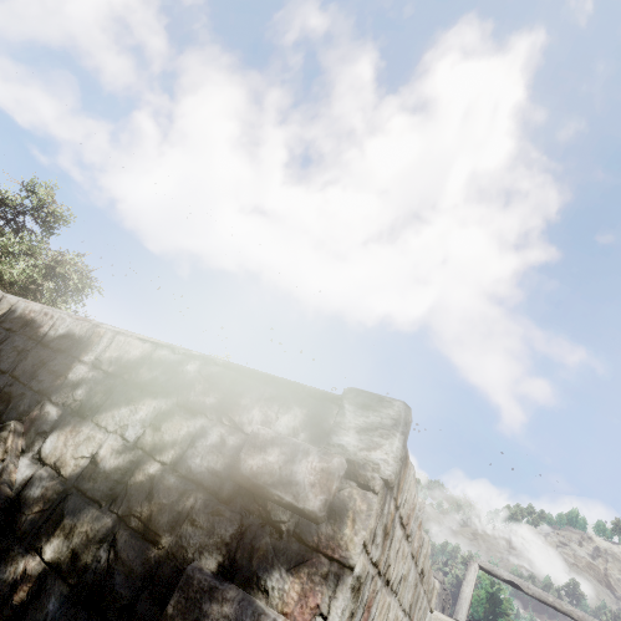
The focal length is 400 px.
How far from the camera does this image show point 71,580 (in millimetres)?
2465

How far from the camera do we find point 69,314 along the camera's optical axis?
4346 millimetres

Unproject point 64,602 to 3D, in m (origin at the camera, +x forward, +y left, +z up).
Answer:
(2.39, 1.48, -1.75)

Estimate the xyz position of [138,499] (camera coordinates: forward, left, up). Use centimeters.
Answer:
(270, 117, -128)

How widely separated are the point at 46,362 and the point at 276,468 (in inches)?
110

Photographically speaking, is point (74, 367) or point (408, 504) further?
point (74, 367)

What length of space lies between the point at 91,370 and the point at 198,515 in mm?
1870

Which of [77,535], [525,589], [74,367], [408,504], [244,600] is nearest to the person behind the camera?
[244,600]

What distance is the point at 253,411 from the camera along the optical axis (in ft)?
9.63

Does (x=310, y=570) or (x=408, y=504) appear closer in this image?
(x=310, y=570)

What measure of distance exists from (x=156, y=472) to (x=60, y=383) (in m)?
1.56

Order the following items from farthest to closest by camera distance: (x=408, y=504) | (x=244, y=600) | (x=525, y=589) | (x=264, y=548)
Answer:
1. (x=525, y=589)
2. (x=408, y=504)
3. (x=264, y=548)
4. (x=244, y=600)

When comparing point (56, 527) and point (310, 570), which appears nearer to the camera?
point (310, 570)

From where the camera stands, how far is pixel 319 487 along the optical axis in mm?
2438

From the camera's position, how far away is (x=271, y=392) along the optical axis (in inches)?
118

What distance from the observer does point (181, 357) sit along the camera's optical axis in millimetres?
3447

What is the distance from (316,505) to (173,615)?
3.05 feet

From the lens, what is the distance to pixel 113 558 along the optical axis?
98.2 inches

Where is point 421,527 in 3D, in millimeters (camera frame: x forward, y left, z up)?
(4338, -1109, -2208)

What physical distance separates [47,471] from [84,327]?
1531 mm

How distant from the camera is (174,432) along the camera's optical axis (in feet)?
9.76

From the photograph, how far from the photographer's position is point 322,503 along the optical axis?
2.38 m

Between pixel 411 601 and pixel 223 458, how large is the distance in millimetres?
3173
